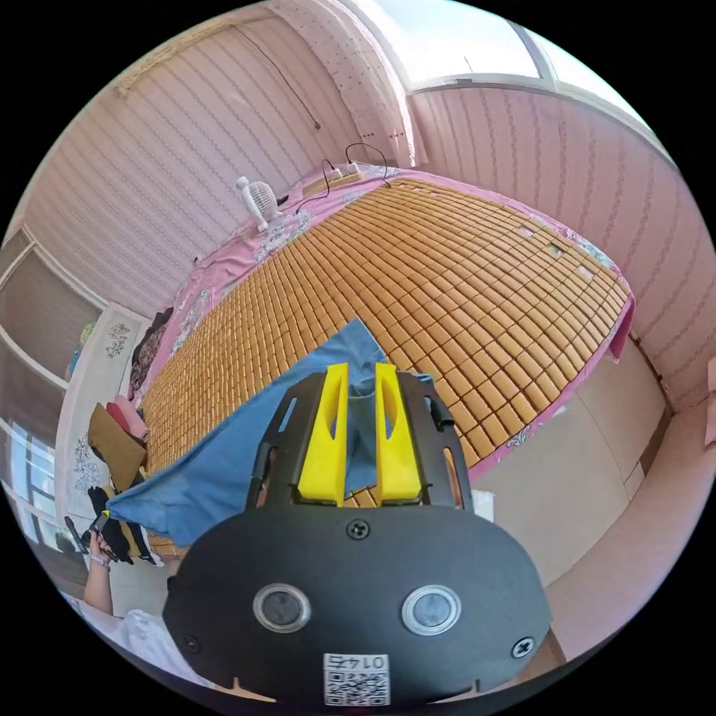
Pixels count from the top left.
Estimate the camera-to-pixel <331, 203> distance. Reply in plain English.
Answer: It's about 720 mm away.
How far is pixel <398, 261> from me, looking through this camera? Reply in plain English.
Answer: I'd estimate 405 mm.
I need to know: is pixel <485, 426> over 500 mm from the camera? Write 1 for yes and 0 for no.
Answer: 0
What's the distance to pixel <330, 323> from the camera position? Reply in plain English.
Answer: Depth: 400 mm.
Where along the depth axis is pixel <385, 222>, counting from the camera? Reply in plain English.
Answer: Approximately 494 mm.
